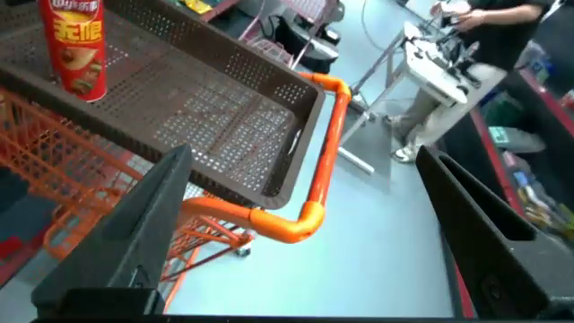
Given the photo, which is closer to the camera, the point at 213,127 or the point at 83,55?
the point at 83,55

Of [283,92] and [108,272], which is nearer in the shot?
[108,272]

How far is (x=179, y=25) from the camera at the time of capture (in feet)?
2.006

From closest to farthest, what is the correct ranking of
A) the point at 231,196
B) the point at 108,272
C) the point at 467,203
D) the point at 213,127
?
the point at 108,272
the point at 467,203
the point at 231,196
the point at 213,127

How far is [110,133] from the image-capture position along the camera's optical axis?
0.380m

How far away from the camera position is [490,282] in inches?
3.15

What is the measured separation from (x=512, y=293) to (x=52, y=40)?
1.649ft

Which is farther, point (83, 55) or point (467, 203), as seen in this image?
point (83, 55)

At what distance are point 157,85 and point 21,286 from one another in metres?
0.715

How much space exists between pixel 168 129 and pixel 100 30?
6.65 inches

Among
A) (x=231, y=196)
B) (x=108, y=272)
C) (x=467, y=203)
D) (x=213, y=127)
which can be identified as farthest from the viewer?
(x=213, y=127)

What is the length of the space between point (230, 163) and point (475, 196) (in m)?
0.453

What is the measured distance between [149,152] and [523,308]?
39.1cm

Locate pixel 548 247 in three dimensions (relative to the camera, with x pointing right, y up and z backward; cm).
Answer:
(6.8, -2.2, -7.6)

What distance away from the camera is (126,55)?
0.556m

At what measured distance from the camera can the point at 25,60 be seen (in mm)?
456

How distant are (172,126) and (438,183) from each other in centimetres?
48.0

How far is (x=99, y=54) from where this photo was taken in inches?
16.43

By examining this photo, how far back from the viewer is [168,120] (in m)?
0.517

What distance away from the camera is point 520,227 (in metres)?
0.082

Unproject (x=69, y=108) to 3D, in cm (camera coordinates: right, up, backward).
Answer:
(-26.7, 6.6, -37.1)

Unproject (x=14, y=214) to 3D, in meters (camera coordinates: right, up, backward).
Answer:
(-0.719, -0.145, -0.799)

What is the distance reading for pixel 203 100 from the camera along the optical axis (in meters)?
0.585
